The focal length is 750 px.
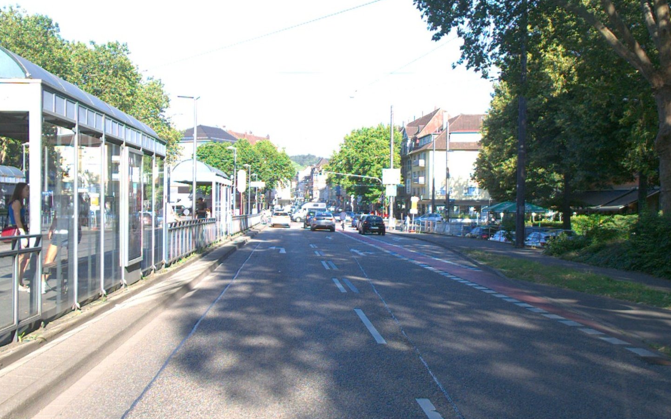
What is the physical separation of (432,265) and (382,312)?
11.2 meters

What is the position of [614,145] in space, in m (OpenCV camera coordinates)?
(15.08, -3.30, 41.27)

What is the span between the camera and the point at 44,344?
732cm

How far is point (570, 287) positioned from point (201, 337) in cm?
978

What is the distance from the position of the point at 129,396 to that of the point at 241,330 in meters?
3.51

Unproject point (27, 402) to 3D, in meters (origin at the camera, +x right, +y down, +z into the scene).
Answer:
(-2.25, 1.34, 5.36)

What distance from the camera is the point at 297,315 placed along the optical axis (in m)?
11.2

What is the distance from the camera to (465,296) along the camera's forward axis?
47.1ft

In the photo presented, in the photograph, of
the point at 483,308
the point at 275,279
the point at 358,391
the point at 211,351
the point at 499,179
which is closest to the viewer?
the point at 358,391

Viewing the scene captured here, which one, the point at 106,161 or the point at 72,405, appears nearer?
the point at 72,405

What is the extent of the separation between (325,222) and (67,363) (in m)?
53.1

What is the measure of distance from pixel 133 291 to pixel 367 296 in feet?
14.2

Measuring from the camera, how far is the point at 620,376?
7.42m

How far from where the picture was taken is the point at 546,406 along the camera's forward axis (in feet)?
20.1

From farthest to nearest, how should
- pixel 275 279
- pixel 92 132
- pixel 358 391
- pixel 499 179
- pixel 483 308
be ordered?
pixel 499 179
pixel 275 279
pixel 483 308
pixel 92 132
pixel 358 391

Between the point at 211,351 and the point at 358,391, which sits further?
the point at 211,351

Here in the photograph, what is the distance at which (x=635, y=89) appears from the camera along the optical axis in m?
24.9

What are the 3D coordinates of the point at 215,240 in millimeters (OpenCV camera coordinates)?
(-4318, 1058, 26701)

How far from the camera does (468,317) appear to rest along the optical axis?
11337 millimetres

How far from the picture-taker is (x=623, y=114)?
25.3 meters

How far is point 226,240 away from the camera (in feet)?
99.7

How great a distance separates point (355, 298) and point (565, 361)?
577 cm
